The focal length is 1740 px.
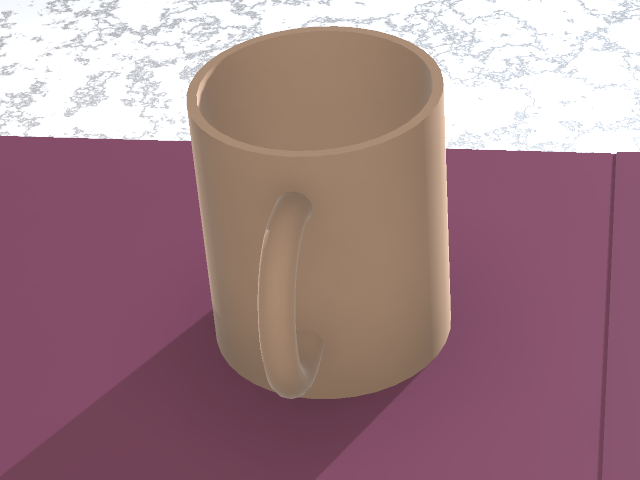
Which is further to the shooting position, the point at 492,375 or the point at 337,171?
the point at 492,375

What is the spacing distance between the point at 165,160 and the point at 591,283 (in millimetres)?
167

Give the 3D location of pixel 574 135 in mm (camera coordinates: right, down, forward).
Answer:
(459, -189, 3149)

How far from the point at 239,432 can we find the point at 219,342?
1.53 inches

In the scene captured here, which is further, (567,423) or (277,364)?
(567,423)

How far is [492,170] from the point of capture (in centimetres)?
61.2

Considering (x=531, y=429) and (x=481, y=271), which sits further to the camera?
(x=481, y=271)

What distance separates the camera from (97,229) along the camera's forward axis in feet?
1.962

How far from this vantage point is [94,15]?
144.17 inches

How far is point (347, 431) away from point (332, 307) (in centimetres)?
3.7

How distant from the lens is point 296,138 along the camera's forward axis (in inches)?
21.49

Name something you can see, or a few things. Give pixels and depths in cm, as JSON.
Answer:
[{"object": "mug", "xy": [324, 206], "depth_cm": 47.7}]

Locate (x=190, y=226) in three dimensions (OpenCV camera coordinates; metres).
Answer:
(-0.044, -0.005, 0.596)

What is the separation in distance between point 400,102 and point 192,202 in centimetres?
11.0

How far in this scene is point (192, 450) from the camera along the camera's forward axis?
50.2 cm

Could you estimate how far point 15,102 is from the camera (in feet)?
11.101

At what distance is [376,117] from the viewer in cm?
53.7

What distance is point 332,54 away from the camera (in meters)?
0.529
